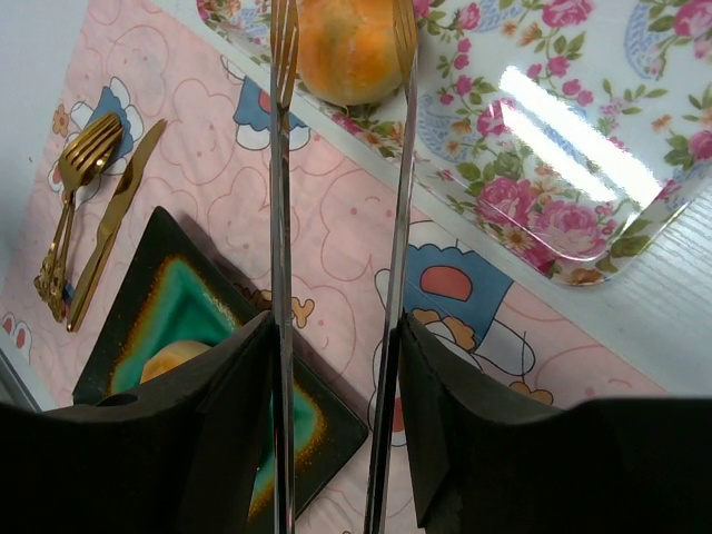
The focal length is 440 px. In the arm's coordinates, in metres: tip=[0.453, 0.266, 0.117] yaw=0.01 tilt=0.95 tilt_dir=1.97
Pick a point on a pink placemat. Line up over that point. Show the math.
Pink placemat: at (334, 224)
Where the gripper would land: (427, 299)
Gap right in the image ≈ -0.059 m
Gap up in the image ≈ 0.041 m
Image right, in the arm's axes = (cos(yaw), sin(yaw)) = (cos(0.01), sin(0.01)) = (1.000, 0.010)
Image up, in the arm's axes = (-sin(yaw), cos(yaw)) = (-0.010, 1.000)
Move = gap right × image right + gap up × image up = -0.059 × (1.000, 0.010) + 0.041 × (-0.010, 1.000) = (-0.059, 0.040) m
Goal = tip + move = (0.453, 0.266) + (-0.059, 0.040) = (0.394, 0.306) m
Distance to move = √((-0.059)² + 0.040²) = 0.071 m
Already lined up (within 0.02 m)? 0.071 ≥ 0.02, so no
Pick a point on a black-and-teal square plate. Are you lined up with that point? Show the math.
Black-and-teal square plate: at (124, 335)
Where the gripper would land: (427, 299)
Gap right in the image ≈ -0.238 m
Gap up in the image ≈ -0.041 m
Image right, in the arm's axes = (cos(yaw), sin(yaw)) = (cos(0.01), sin(0.01)) = (1.000, 0.010)
Image up, in the arm's axes = (-sin(yaw), cos(yaw)) = (-0.010, 1.000)
Move = gap right × image right + gap up × image up = -0.238 × (1.000, 0.010) + (-0.041) × (-0.010, 1.000) = (-0.238, -0.043) m
Goal = tip + move = (0.453, 0.266) + (-0.238, -0.043) = (0.215, 0.223) m
Distance to move = √((-0.238)² + (-0.043)²) = 0.242 m
Lined up (within 0.02 m)? 0.242 ≥ 0.02, so no
